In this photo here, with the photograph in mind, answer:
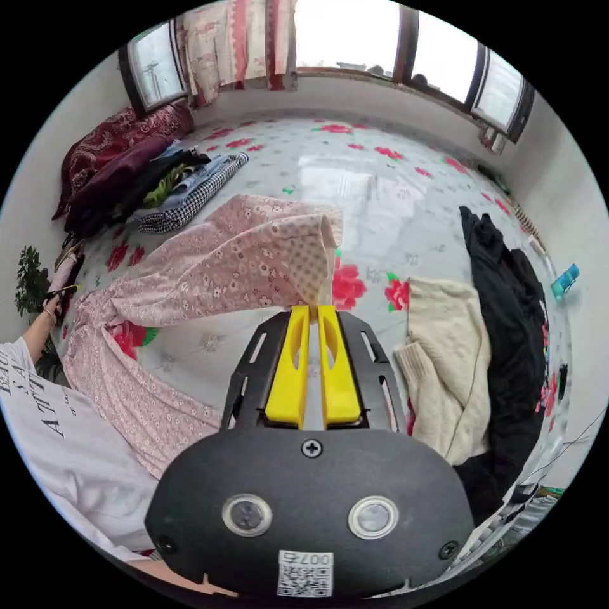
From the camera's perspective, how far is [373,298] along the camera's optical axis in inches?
11.40

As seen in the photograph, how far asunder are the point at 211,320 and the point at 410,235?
1.458ft

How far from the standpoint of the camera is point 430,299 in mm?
278

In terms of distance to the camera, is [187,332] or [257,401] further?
[187,332]

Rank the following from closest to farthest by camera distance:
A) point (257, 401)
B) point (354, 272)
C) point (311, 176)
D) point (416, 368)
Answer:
point (257, 401), point (416, 368), point (354, 272), point (311, 176)

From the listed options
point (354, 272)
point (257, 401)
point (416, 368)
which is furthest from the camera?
point (354, 272)

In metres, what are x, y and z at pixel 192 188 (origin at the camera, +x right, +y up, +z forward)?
(-0.258, 0.277, 0.299)

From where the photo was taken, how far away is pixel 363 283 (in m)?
0.30

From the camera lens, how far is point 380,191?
393mm

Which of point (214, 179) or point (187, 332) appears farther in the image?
point (214, 179)

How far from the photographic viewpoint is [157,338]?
270 mm

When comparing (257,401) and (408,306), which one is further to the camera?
(408,306)

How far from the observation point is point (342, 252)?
323mm

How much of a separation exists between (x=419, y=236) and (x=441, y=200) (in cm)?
25.0

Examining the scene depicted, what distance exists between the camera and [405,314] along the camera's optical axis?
10.95 inches

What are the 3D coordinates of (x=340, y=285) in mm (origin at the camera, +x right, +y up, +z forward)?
(60, 43, 299)

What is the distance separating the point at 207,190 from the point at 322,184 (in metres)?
0.30

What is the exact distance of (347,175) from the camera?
16.48 inches

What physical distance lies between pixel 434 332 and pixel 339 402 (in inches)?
10.84

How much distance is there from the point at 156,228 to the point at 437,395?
71.4 centimetres

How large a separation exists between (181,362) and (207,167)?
460 mm

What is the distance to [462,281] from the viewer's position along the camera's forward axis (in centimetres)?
29.8

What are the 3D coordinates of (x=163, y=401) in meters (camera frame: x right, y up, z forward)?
(-0.252, -0.161, 0.229)
